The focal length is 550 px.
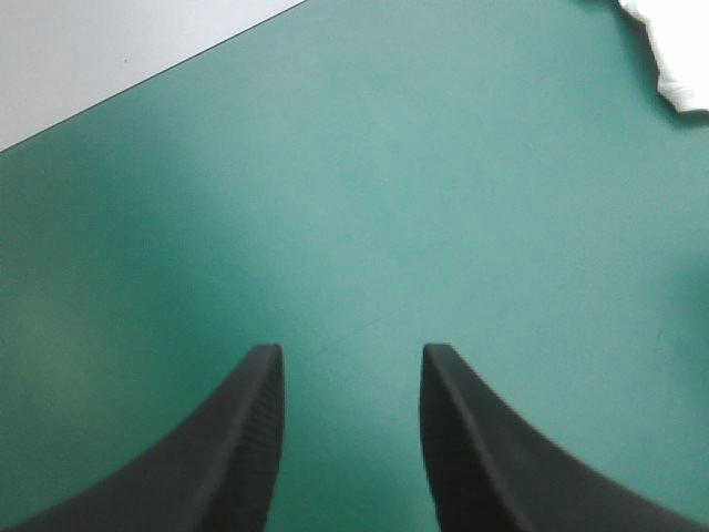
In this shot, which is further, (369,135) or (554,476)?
(369,135)

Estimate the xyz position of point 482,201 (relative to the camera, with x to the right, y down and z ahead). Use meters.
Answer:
(0.111, -0.032, 0.461)

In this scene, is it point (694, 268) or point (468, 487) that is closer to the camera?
point (468, 487)

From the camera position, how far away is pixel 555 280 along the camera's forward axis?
1.415ft

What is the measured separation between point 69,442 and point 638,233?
466 millimetres

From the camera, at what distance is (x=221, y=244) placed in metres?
0.463

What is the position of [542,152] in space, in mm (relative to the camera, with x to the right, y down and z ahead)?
(166, -75, 475)

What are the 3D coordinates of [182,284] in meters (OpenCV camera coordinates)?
(-0.138, 0.037, 0.452)

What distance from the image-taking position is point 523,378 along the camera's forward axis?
0.406m

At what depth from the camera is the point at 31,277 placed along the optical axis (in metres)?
0.463

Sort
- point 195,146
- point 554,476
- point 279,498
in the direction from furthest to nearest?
point 195,146 → point 279,498 → point 554,476

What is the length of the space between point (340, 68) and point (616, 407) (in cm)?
36.9

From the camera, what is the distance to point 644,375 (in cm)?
40.1

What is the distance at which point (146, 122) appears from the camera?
514mm

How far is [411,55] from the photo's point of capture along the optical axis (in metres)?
0.522

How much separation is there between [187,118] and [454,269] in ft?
0.927

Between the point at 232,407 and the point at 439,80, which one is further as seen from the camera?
the point at 439,80

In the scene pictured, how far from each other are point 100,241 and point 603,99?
45.6cm

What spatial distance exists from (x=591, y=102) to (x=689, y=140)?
85 mm

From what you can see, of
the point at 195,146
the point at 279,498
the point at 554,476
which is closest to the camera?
the point at 554,476

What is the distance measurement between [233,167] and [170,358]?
17.2 centimetres

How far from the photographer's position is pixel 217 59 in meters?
0.535

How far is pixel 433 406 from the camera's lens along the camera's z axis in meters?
0.104
